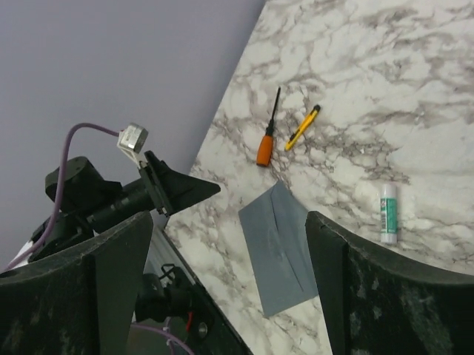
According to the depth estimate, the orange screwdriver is 600mm from the camera.
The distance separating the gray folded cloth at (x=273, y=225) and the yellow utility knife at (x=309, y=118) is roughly 214mm.
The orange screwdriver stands 26mm high.
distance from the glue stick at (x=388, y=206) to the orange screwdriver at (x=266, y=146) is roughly 275mm
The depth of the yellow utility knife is 549mm.
